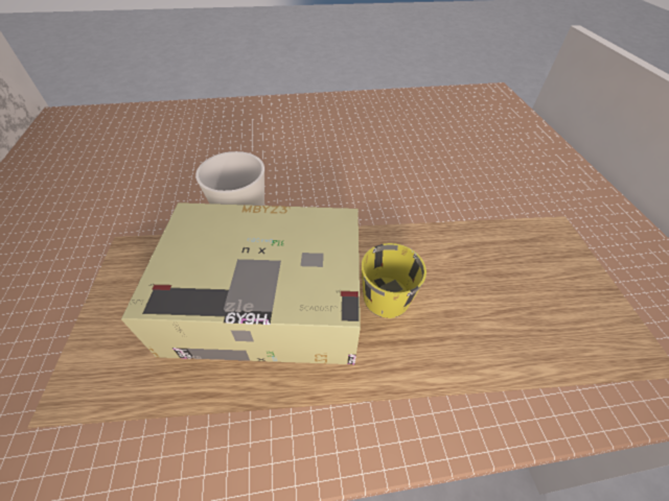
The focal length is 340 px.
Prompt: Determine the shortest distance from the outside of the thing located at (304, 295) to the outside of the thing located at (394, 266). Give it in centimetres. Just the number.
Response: 0.4

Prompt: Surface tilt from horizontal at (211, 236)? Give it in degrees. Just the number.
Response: 0

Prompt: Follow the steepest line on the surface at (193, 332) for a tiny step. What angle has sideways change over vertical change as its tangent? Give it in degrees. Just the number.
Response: 0

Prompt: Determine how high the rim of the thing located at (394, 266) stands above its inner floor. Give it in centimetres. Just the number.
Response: 5.2

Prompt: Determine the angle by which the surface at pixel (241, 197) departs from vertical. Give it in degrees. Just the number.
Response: 8

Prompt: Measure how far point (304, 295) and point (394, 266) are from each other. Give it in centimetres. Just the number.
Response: 13.2

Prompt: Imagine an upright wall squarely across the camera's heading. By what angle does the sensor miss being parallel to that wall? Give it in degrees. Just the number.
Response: 49

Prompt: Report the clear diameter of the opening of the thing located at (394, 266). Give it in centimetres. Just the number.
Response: 6.1

